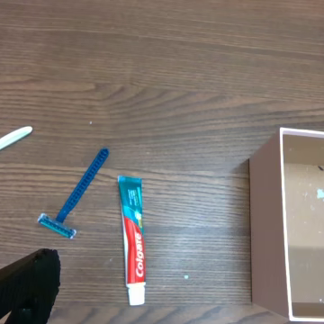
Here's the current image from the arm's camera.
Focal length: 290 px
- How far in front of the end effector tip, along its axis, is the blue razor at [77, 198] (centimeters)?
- 22.1 cm
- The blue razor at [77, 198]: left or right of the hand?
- Left
